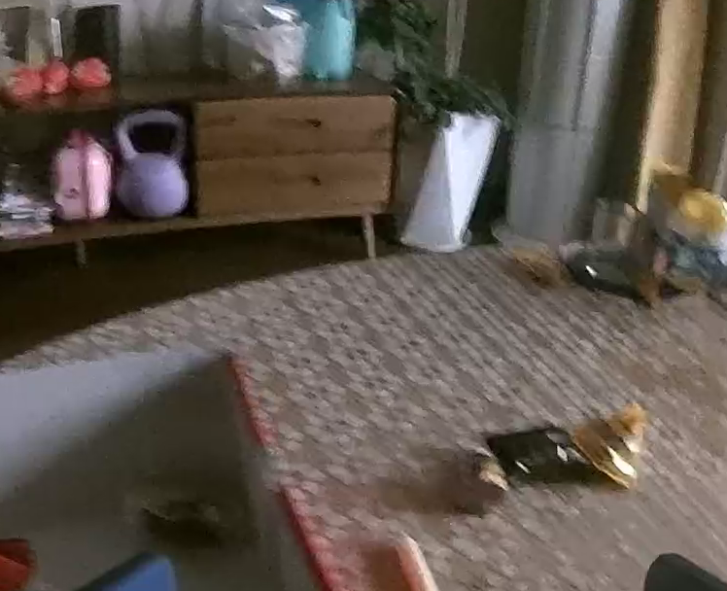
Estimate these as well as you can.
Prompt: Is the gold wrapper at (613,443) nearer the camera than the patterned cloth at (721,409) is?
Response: Yes

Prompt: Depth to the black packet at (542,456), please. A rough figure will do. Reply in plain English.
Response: Seen from the camera, the black packet at (542,456) lies at a depth of 46 centimetres.

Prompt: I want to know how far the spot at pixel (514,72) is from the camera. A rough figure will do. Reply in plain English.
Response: From where the picture was taken, the spot at pixel (514,72) is about 202 centimetres away.

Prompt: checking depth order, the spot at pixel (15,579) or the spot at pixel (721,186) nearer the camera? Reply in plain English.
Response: Depth-wise, of the spot at pixel (15,579) and the spot at pixel (721,186), the nearer is the spot at pixel (15,579).

